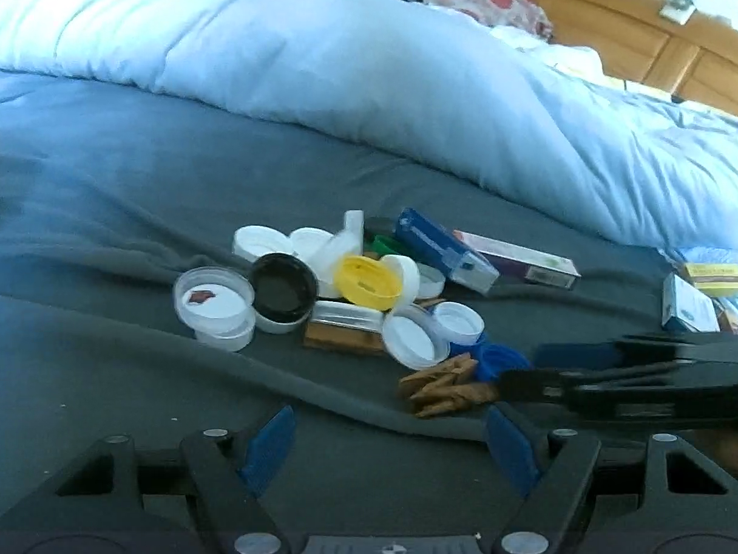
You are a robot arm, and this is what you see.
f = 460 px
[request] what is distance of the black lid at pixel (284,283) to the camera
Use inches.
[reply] Roughly 9.9in
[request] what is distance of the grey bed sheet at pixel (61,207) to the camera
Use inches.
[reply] Roughly 9.9in
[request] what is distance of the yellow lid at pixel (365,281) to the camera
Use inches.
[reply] Roughly 10.4in
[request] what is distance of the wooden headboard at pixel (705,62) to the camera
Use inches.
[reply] Roughly 33.5in
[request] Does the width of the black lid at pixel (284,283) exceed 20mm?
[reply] Yep
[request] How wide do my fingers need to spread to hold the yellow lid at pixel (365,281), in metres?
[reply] Roughly 0.039m
